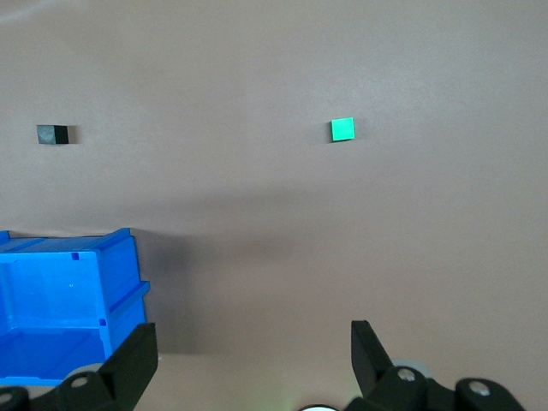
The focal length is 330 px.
Question: So how far away from us is the spot at [259, 98] in this picture?
Options: 106.5 centimeters | 59.2 centimeters
Answer: 59.2 centimeters

Question: Depth of the black cube at [52, 134] from the viewer?
Options: 61.7 centimeters | 30.1 centimeters
Answer: 61.7 centimeters

Question: Compute the depth of the green cube at [342, 130] in camera coordinates.
Options: 89.3 centimeters | 56.5 centimeters
Answer: 56.5 centimeters

Question: camera to the spot at [397, 285] distance pls
Options: 63.0 centimeters | 17.2 centimeters | 26.6 centimeters | 40.9 centimeters
Answer: 63.0 centimeters

